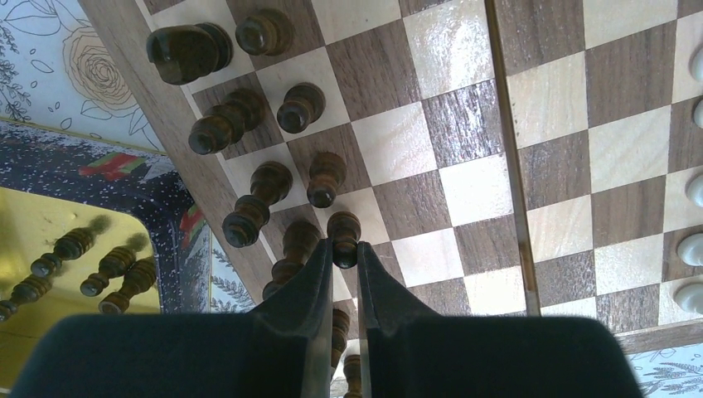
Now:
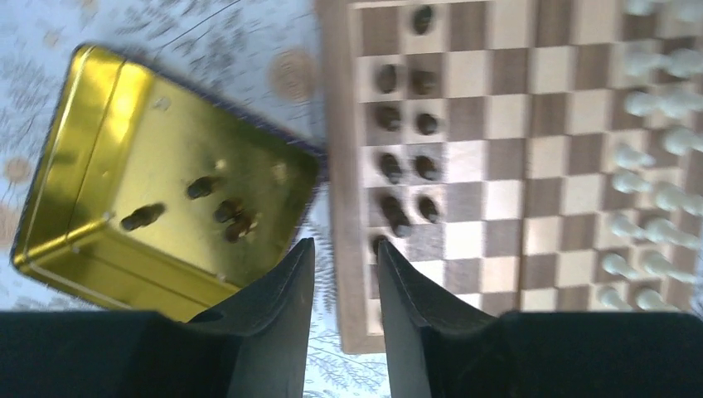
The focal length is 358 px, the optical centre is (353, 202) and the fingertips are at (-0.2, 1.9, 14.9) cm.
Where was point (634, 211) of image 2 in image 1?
out of view
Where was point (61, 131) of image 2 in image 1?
out of view
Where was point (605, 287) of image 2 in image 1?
[687, 283]
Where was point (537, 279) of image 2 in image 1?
[561, 290]
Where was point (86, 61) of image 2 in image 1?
out of view
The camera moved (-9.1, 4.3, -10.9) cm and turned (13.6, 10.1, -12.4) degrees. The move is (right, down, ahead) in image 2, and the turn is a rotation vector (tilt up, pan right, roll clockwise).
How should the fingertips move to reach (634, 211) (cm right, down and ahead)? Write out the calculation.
Same point in image 1: out of view, so can't triangulate
Estimated depth ~ 27.4 cm
Right of the camera ~ 21.9 cm
Down from the camera ~ 0.7 cm
Offset = (right, down, depth) - fingertips = (21.9, 0.7, 27.4) - (-0.2, 1.9, 14.9) = (22.1, -1.2, 12.5) cm
Between the fingers? no
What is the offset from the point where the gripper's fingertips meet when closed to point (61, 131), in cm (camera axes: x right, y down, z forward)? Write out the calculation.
Same point in image 1: out of view, so can't triangulate
Estimated depth ~ 23.0 cm
Right of the camera ~ -19.0 cm
Down from the camera ~ -4.7 cm
Offset = (right, down, depth) - fingertips = (-19.0, -4.7, 23.0) - (-0.2, 1.9, 14.9) = (-18.8, -6.6, 8.1) cm
Between the fingers? no
